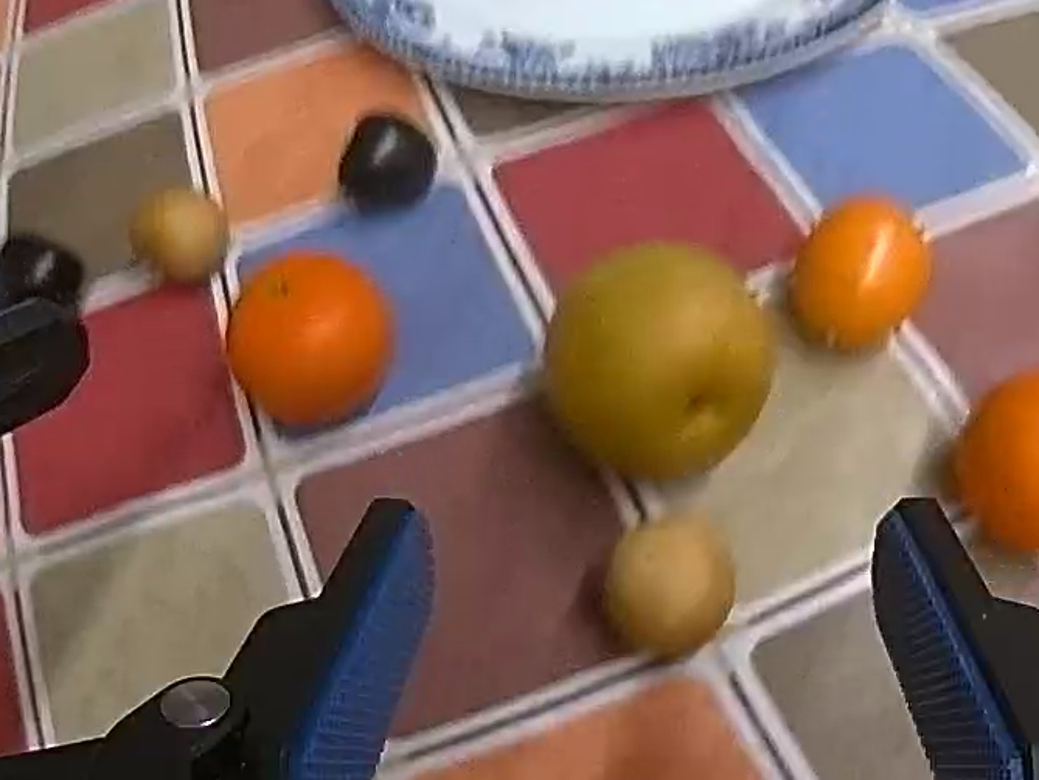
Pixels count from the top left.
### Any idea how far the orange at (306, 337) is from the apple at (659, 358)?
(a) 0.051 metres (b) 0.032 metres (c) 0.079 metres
c

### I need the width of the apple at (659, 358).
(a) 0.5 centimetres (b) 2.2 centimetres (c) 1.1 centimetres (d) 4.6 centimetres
d

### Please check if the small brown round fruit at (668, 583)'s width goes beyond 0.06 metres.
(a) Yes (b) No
b

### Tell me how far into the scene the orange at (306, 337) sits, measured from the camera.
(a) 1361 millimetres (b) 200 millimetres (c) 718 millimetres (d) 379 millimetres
b

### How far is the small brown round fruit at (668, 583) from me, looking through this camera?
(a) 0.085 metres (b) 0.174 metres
b

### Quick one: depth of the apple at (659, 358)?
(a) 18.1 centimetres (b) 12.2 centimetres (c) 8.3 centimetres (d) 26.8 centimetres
a

